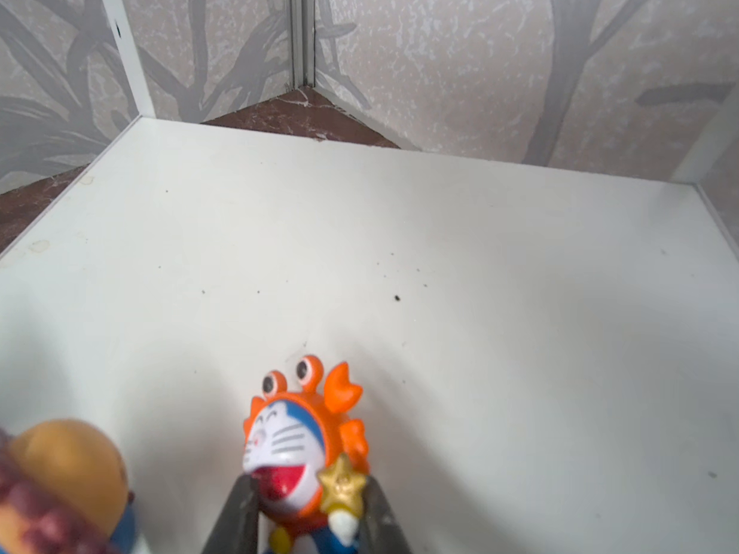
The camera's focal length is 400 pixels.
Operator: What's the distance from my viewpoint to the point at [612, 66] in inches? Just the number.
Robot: 14.4
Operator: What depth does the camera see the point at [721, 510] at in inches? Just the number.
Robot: 4.8
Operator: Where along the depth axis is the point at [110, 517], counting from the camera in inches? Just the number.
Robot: 2.8
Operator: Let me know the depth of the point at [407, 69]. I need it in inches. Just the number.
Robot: 20.3
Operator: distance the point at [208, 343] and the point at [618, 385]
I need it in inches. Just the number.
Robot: 5.2
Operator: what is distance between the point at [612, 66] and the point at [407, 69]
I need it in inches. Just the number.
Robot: 9.0
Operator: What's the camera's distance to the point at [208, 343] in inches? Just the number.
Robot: 5.2
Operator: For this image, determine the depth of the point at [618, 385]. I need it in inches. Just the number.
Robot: 5.6
